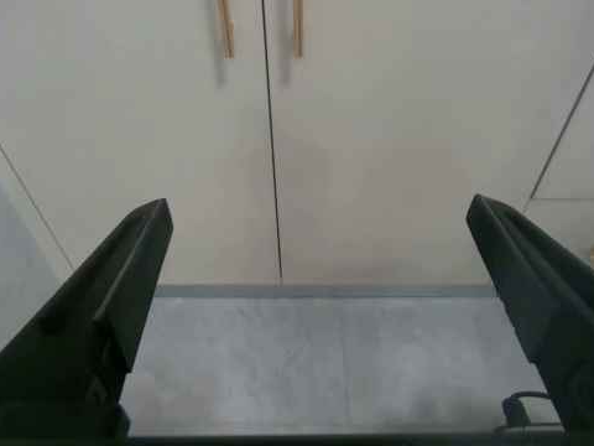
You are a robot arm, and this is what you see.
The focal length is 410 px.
In terms of distance to the camera, which is greater: point (x=352, y=247) or point (x=459, y=86)? Tell me briefly. The more distant is point (x=352, y=247).
So how far away from us is point (x=6, y=22) in this picture, in centimetres? Roughly is fine. Tell me briefly. About 47 cm.
Estimate the true distance between point (x=331, y=369) and point (x=352, y=247). Measure in centimetres. Roughly is fine. Tell me briefly. About 25 cm apart.
Is point (x=345, y=320) in excess of 56 cm from the lens? Write 1 for yes and 0 for no. 1
How far away from the viewer does point (x=331, y=369) sit, in centimetres? Roughly is fine. Tell me briefly. 78 cm, roughly.
Which of point (x=504, y=347) and point (x=500, y=39) is the camera farther from? Tell me briefly. The farther one is point (x=504, y=347).
